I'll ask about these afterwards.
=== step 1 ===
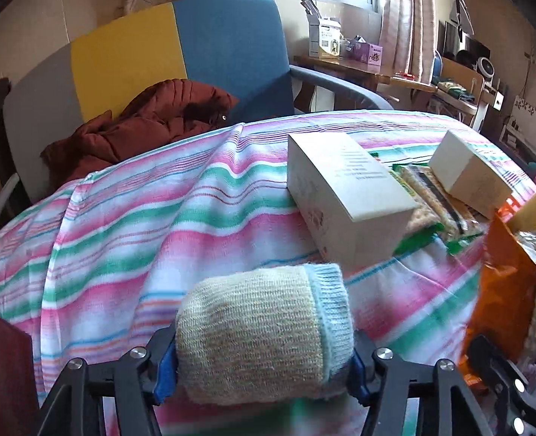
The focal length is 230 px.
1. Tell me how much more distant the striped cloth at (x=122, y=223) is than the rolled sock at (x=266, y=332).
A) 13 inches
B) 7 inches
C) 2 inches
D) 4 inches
D)
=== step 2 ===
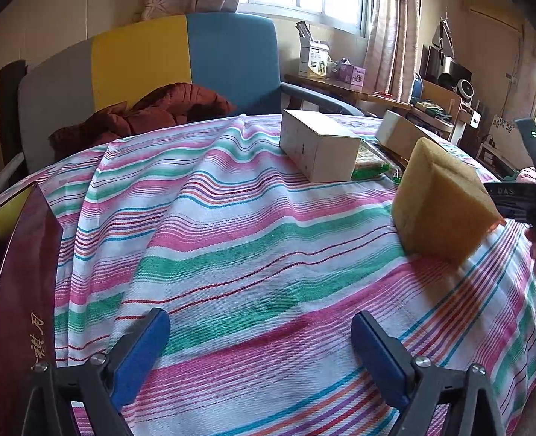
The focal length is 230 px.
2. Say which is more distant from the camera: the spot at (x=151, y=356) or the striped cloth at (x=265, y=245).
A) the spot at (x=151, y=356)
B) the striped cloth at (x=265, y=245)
B)
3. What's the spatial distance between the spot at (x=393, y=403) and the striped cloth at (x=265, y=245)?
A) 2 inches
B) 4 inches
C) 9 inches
B)
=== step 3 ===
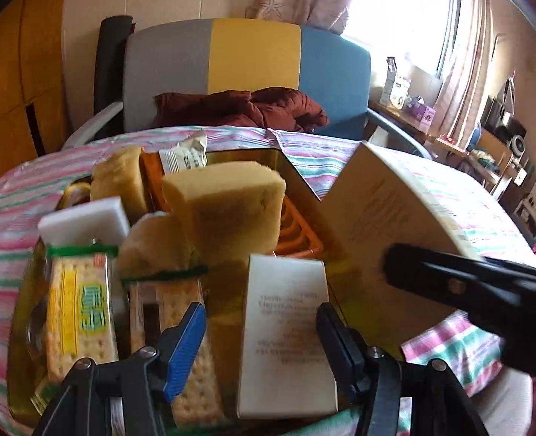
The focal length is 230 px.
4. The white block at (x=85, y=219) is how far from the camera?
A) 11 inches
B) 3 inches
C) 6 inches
C)
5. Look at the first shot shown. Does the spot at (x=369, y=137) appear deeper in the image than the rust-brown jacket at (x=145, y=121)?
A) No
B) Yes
A)
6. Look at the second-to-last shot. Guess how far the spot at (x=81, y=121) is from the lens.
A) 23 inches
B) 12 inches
A)
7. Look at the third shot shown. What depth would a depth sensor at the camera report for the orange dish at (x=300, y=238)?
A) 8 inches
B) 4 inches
A)
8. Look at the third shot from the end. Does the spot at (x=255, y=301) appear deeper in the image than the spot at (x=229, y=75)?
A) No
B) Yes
A)
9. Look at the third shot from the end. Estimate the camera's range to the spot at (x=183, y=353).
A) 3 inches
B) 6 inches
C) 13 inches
A)
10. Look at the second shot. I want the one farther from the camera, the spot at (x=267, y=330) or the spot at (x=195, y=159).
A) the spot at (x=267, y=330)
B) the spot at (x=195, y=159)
B)
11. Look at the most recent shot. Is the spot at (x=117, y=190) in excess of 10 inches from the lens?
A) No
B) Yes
A)
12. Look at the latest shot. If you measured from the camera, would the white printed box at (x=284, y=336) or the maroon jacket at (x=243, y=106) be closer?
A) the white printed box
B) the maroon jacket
A)
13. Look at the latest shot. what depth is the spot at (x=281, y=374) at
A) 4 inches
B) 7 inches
A)
